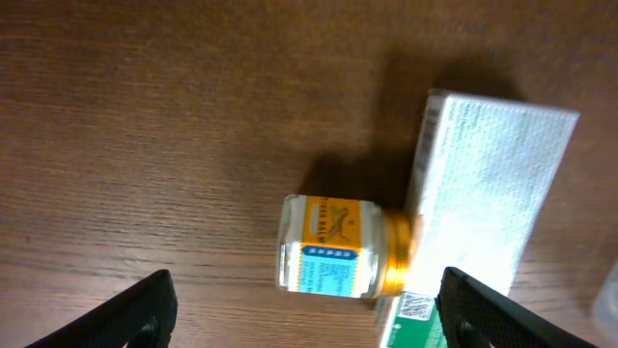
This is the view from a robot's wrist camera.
> The small jar at pixel (344, 238) width? Roughly is fine.
56 mm
